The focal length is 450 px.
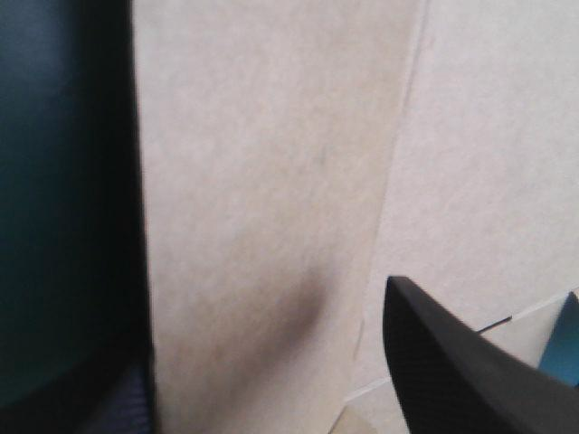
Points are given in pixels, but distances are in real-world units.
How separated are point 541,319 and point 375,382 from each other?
0.491ft

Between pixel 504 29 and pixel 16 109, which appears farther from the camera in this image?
pixel 504 29

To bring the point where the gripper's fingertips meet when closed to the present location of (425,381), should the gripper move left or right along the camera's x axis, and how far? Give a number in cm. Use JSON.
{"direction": "right", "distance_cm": 2.6}

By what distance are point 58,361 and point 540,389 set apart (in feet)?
0.360

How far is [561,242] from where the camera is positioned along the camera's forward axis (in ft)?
0.885

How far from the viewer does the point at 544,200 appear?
239mm

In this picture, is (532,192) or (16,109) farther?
(532,192)

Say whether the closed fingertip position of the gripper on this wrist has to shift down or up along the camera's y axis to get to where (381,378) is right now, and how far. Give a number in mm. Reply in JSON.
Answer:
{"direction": "down", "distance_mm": 56}

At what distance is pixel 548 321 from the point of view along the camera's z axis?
30.3 centimetres

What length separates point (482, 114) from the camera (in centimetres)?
18.3

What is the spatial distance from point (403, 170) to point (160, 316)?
0.113 metres

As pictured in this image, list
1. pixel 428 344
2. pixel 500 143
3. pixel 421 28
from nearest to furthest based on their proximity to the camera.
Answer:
pixel 428 344 < pixel 421 28 < pixel 500 143

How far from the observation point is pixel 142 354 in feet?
0.272

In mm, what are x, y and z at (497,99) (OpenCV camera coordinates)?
(86, -39, 185)

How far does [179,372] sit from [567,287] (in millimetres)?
293

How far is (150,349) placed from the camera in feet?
0.278

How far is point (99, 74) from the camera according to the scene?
9.7 centimetres

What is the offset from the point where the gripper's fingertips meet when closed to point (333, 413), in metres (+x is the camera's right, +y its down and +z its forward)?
(0.019, 0.064, 0.076)

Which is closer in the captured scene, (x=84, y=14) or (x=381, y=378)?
(x=84, y=14)

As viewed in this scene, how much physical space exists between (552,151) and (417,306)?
170 millimetres

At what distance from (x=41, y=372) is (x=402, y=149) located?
0.433 ft

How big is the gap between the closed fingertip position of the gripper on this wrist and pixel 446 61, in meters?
0.105

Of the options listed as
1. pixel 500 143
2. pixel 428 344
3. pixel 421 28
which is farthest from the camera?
pixel 500 143

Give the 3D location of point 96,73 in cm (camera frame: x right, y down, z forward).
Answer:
(-4.1, -2.6, 9.7)

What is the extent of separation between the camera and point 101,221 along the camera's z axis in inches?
4.31

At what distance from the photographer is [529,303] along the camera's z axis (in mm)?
276

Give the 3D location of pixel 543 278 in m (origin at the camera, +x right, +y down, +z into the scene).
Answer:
(0.156, 0.051, 0.274)
